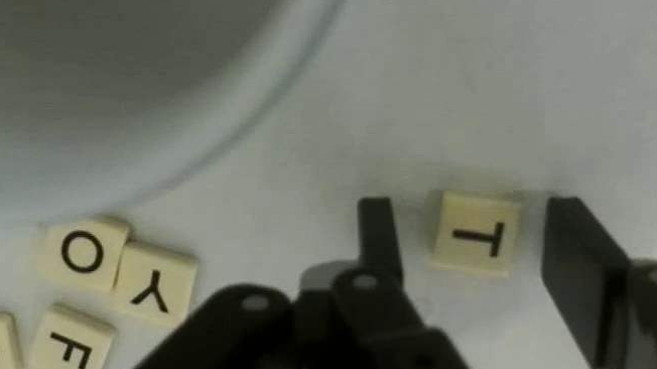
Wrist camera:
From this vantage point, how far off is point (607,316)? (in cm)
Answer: 13.6
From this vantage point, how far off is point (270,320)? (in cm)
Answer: 11.5
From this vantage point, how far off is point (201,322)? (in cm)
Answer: 11.5
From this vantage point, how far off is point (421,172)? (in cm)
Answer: 17.3
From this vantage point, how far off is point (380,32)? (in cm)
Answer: 16.2
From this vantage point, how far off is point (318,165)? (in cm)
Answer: 17.5
